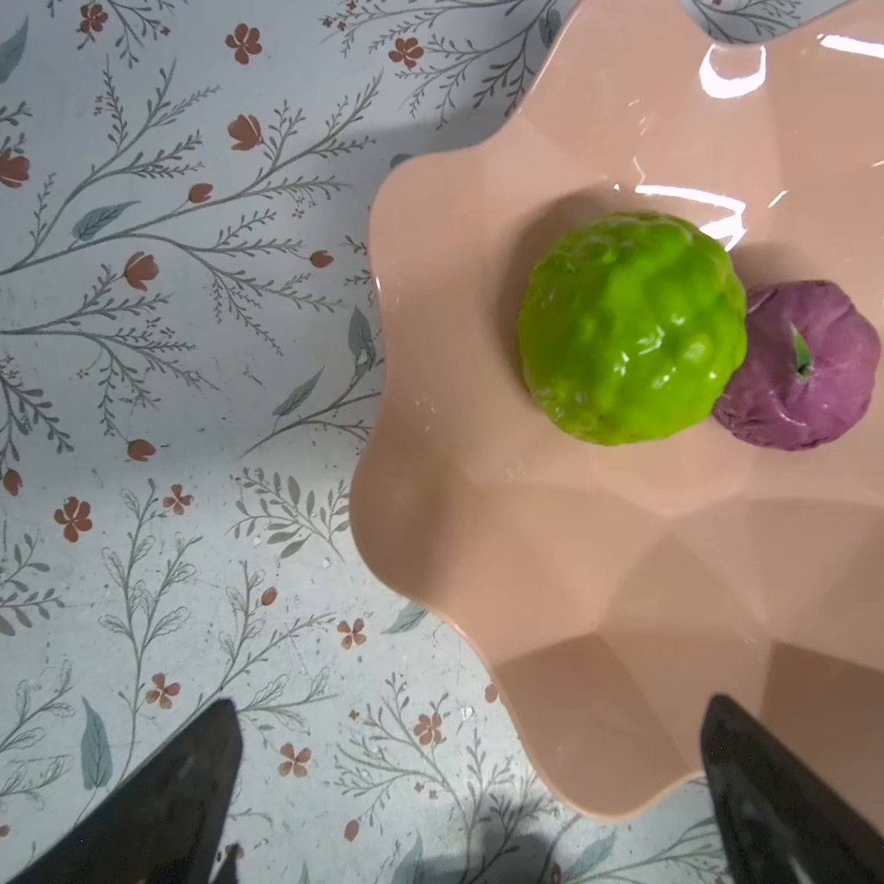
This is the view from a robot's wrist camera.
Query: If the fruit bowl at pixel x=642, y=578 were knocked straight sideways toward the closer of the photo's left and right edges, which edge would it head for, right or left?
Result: Right
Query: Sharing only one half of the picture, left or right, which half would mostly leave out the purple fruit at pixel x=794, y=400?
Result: Left
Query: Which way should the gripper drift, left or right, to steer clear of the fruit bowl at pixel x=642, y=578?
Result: Left
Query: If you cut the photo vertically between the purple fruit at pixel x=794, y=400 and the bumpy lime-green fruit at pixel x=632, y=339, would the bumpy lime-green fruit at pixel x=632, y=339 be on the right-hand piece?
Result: No
